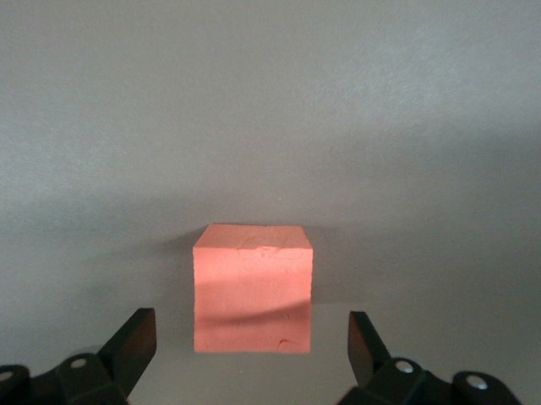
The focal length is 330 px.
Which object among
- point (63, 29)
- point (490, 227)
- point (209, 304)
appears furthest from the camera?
point (490, 227)

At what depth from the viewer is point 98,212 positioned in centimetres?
21.8

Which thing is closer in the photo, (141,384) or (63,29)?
(63,29)

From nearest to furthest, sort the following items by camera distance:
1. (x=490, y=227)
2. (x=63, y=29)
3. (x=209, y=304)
(x=209, y=304) < (x=63, y=29) < (x=490, y=227)

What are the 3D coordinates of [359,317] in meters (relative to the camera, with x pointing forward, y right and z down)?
(0.141, 0.037, 0.048)

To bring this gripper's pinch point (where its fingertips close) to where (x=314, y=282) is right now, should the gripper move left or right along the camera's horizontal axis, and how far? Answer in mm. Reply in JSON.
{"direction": "right", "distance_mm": 39}

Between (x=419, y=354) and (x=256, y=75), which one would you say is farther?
(x=419, y=354)

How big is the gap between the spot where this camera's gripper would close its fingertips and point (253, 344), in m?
0.017

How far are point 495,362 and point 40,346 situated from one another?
33.6 centimetres

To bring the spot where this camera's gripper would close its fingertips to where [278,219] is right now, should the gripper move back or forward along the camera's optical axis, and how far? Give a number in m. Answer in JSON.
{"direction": "forward", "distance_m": 0.059}

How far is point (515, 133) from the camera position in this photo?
22.0 centimetres

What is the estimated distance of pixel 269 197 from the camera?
220 millimetres

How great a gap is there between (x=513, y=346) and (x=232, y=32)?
0.988ft

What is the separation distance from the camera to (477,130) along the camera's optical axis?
8.63 inches

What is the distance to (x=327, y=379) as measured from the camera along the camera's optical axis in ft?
0.798

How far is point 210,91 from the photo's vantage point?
20.8 centimetres

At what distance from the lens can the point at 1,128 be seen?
0.208 m

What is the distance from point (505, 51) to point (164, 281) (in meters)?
0.275

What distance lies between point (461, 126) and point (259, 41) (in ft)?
0.474

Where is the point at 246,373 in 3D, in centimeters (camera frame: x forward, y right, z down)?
(24.1, -2.0, 12.4)

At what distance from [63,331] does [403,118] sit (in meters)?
0.277

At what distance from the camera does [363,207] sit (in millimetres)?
224

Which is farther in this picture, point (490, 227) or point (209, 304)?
point (490, 227)

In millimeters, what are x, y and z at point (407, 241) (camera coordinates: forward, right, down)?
(229, 94, 25)

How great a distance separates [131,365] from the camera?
0.125m

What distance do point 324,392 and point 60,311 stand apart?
20.0 centimetres

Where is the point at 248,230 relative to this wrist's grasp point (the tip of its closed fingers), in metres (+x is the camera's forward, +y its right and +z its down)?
(0.043, -0.006, -0.047)
